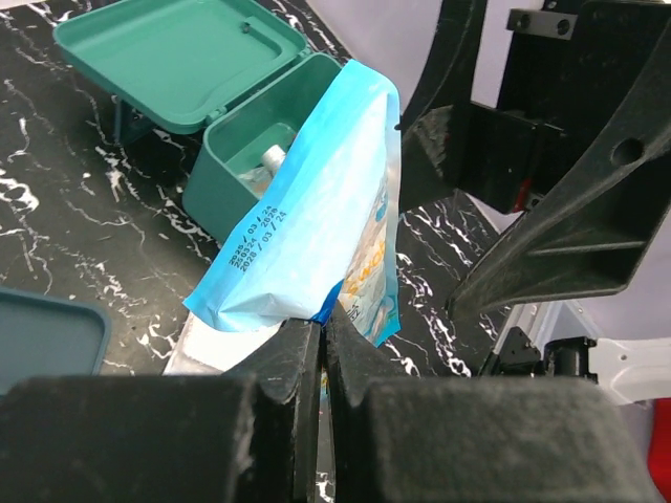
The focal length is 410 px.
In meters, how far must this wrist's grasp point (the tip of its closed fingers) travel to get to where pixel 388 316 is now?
0.070

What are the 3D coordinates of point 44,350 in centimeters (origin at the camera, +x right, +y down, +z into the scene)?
(-23.7, 8.1, 34.0)

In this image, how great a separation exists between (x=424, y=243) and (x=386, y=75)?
321 mm

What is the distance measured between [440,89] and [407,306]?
0.399 m

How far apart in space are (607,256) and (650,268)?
2.172 ft

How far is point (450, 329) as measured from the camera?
587mm

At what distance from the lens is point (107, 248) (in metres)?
0.395

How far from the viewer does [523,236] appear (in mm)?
145

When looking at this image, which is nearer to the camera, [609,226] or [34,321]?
[609,226]

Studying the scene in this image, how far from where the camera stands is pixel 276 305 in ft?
0.382

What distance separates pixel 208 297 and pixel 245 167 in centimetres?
40.8

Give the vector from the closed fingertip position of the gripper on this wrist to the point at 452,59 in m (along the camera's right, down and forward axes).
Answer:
(0.060, -0.111, 0.043)

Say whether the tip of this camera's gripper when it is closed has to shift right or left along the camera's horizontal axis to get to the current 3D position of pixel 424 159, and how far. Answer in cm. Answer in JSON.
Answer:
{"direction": "right", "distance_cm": 5.1}

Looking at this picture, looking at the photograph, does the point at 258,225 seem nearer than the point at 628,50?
Yes

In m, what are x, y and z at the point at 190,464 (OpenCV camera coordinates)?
(-0.010, 0.015, 0.030)

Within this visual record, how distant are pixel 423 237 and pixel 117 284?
420 millimetres

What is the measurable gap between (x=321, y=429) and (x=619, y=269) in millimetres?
351

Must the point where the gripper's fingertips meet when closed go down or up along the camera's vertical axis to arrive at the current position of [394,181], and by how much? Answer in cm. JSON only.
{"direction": "up", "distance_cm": 4.4}

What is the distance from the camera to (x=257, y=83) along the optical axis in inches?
16.13

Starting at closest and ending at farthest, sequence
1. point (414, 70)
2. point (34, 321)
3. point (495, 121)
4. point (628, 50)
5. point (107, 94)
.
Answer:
point (628, 50) < point (495, 121) < point (34, 321) < point (107, 94) < point (414, 70)

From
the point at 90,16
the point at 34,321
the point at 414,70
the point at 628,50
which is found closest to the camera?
the point at 628,50

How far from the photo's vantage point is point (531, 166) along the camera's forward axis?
19.6 centimetres

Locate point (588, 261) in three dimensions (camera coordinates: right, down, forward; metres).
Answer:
(0.109, 0.003, 0.171)

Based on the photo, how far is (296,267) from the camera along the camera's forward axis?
0.118 m

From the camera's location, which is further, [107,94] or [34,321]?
[107,94]

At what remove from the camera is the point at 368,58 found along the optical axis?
0.723m

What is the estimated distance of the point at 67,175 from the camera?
0.399 m
